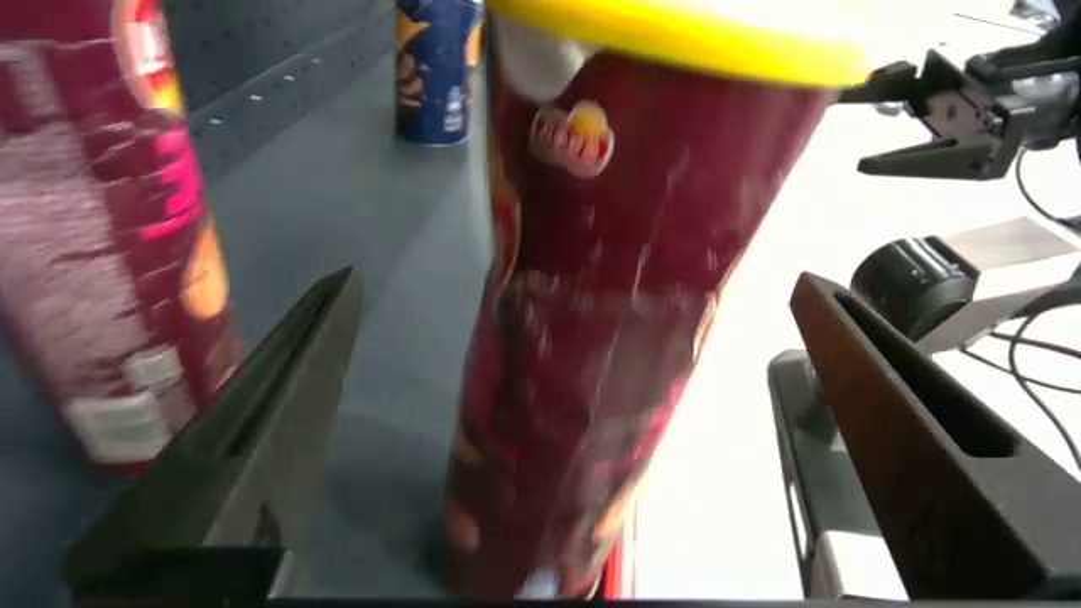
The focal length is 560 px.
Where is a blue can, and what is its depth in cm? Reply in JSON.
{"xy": [436, 44], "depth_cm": 42.0}
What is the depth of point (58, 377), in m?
0.184
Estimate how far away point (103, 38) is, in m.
0.138
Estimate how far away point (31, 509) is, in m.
0.210
